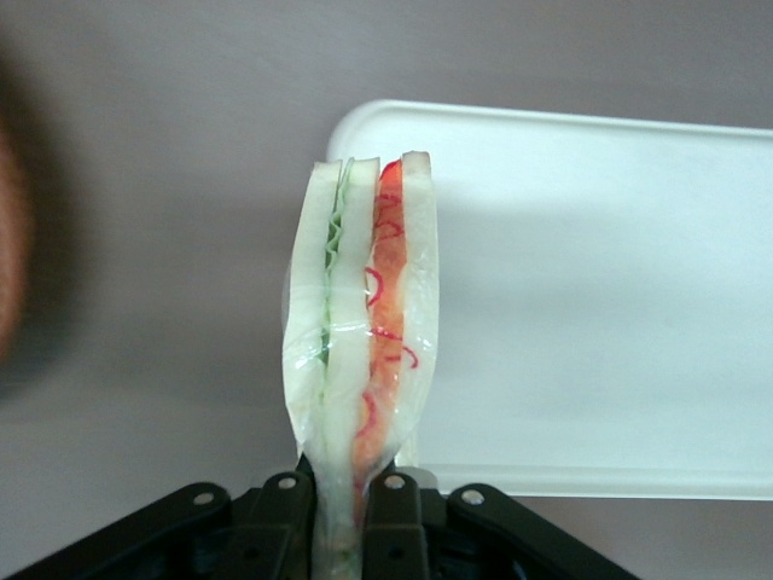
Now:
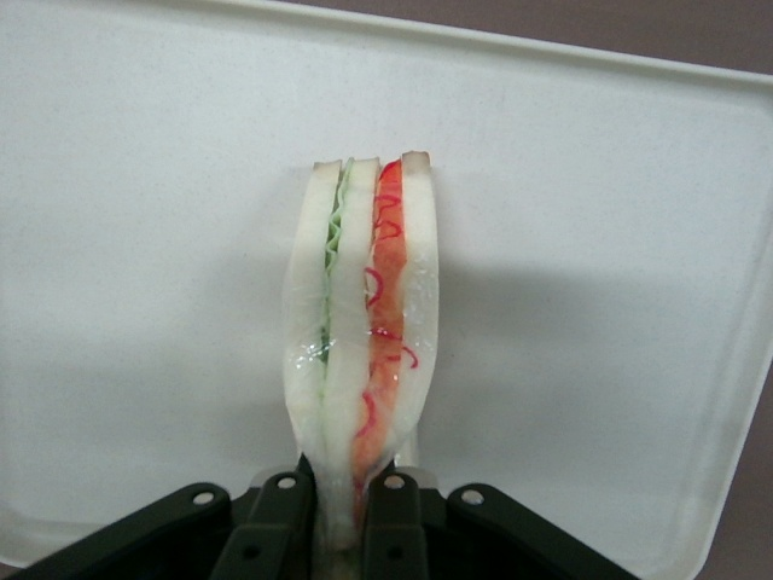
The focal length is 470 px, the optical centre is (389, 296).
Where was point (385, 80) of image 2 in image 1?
[640, 158]
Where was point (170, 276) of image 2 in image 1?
[479, 296]
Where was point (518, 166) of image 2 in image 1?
[724, 210]
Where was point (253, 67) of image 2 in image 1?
[551, 154]
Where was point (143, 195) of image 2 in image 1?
[467, 244]
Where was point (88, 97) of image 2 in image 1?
[438, 181]
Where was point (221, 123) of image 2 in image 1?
[526, 193]
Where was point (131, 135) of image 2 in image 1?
[464, 205]
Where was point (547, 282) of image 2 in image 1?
[735, 286]
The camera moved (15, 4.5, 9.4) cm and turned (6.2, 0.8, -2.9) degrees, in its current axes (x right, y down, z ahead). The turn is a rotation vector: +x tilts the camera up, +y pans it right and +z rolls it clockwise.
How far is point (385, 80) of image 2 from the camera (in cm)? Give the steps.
Same point in image 1: (640, 158)
Lens distortion: small
Corrected for the turn = (640, 158) rotated by (-6.2, -0.8, 2.9) degrees = (631, 225)
Parallax in x = 631 - 385 = 246 px
Pixels from centre = 631 - 389 = 242 px
Depth = (focal length · move right - pixels from centre · move ahead) / parallax = (470 · 15 - 242 · 9.4) / 246 = (7050 - 2274.8) / 246 = 4775.2 / 246 = 19.4 cm
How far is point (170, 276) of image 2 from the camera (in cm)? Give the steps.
Same point in image 1: (479, 296)
Lens distortion: small
Corrected for the turn = (479, 296) rotated by (-6.2, -0.8, 2.9) degrees = (471, 351)
Parallax in x = 471 - 170 = 301 px
Pixels from centre = 471 - 389 = 82 px
Depth = (focal length · move right - pixels from centre · move ahead) / parallax = (470 · 15 - 82 · 9.4) / 301 = (7050 - 770.8) / 301 = 6279.2 / 301 = 20.9 cm
